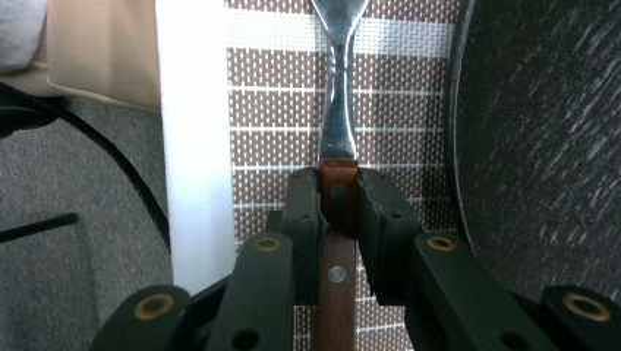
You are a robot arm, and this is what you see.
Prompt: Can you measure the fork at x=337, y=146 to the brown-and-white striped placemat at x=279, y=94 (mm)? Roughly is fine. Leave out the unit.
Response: 25

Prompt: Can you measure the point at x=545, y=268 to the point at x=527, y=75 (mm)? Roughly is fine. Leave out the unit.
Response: 69

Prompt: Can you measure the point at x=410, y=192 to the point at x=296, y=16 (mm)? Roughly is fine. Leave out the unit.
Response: 71

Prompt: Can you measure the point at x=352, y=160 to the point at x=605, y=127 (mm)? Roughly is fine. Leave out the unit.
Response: 97

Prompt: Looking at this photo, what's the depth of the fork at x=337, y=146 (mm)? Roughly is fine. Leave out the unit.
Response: 104

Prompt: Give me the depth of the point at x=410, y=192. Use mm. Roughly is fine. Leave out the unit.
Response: 116

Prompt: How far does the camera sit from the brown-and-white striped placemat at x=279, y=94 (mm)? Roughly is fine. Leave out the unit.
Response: 102

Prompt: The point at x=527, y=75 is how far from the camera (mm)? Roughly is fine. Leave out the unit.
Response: 100

